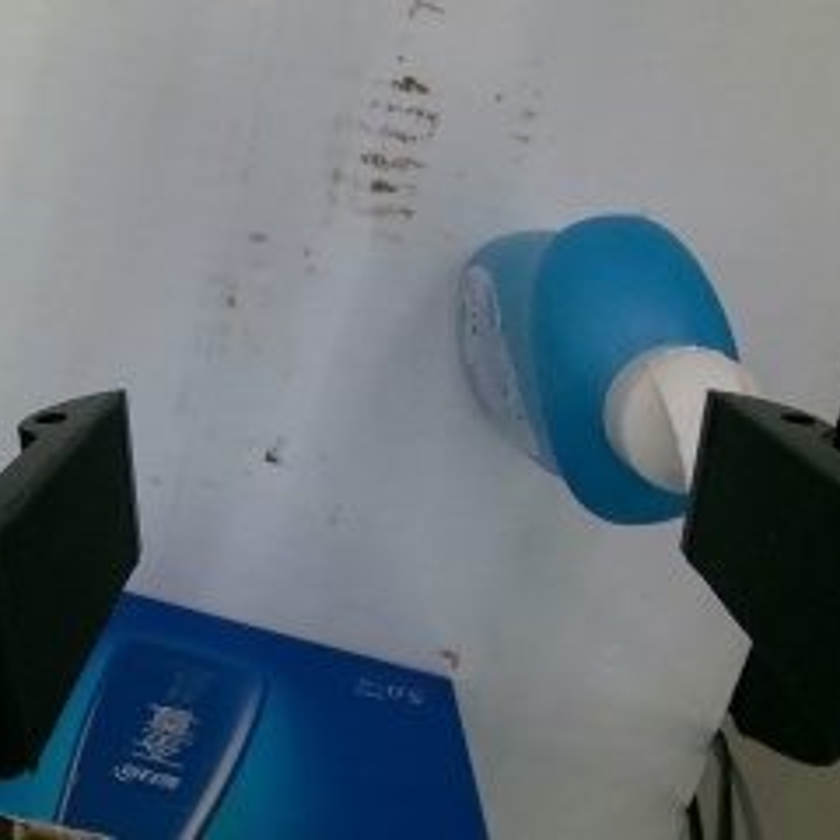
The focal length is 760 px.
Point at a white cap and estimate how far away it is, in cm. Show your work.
Pixel: (670, 376)
Edge pixels: (630, 464), (709, 352)
Size in the image = sqrt((709 - 630)**2 + (464 - 352)**2) = 137 px
Physical size ~ 3.0 cm
Distance = focal length * physical size / size in the image = 760 * 3.0 / 137 = 16.6 cm
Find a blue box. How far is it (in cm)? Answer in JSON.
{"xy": [239, 733], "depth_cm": 29.0}
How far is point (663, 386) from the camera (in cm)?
16.7
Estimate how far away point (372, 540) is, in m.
0.37
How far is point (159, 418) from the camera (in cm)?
36.3
